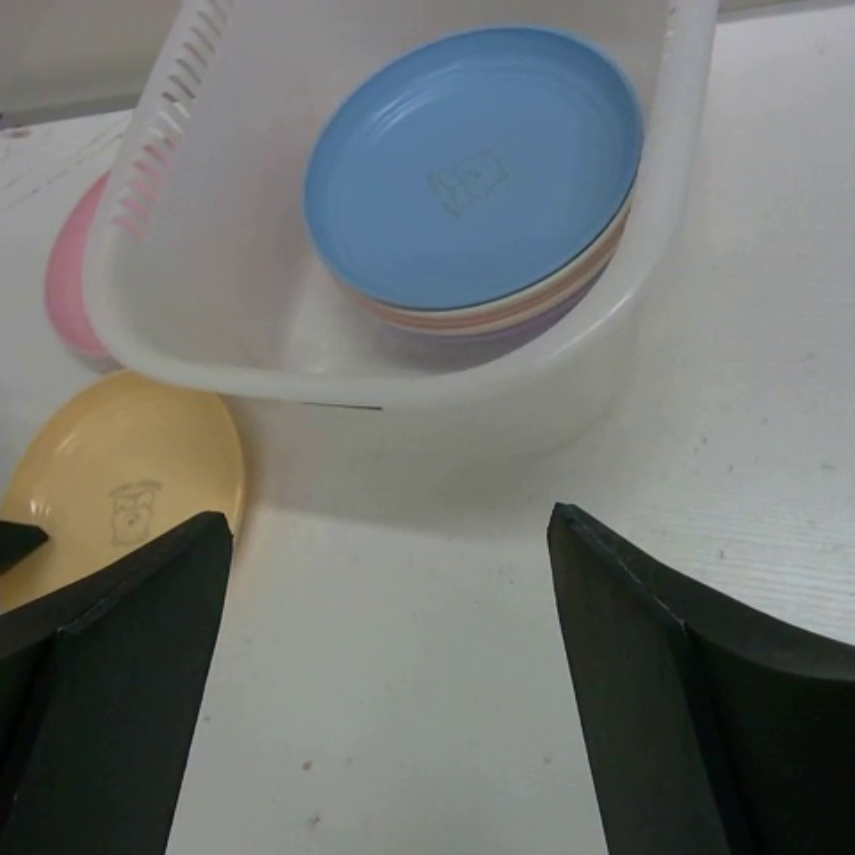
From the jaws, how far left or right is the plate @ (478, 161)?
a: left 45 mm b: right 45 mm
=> b: right 45 mm
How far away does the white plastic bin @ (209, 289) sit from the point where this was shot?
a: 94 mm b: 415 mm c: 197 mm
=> b: 415 mm
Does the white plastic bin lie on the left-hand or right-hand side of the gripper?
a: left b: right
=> a: left
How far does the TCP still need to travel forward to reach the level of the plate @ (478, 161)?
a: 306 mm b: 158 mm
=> a: 306 mm
